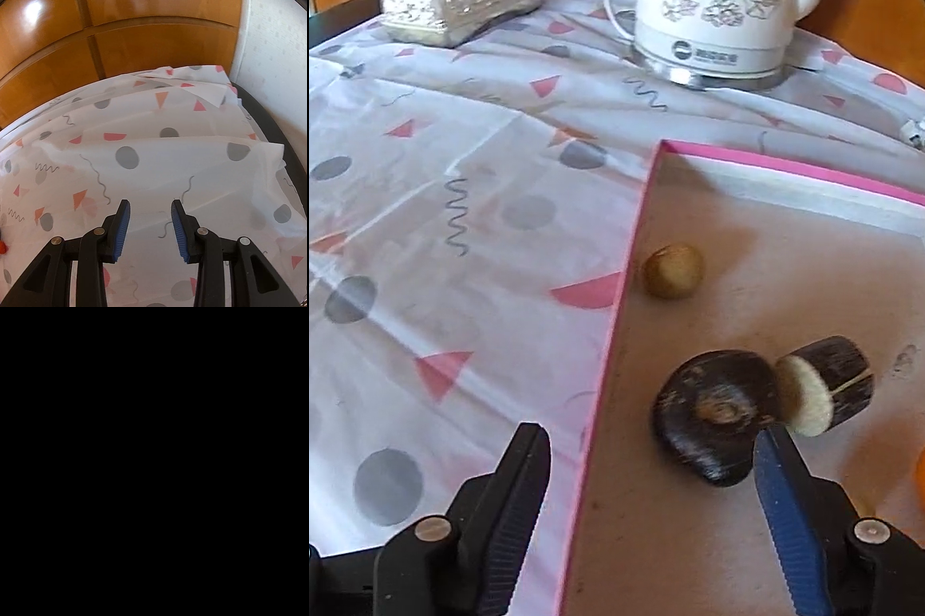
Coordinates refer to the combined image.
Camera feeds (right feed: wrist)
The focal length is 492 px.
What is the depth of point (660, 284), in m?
0.222
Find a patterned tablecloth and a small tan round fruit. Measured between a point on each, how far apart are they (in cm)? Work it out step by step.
Patterned tablecloth: pixel (351, 197), depth ≈ 26.4 cm
Small tan round fruit: pixel (675, 271), depth ≈ 21.8 cm
Offset across the image ≈ 20.7 cm
Depth offset = 26.4 - 21.8 = 4.6 cm
Straight-line distance = √(offset across the image² + depth offset²) = √(20.7² + 4.6²) = 21.2 cm
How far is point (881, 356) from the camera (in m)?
0.223
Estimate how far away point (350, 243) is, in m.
0.238
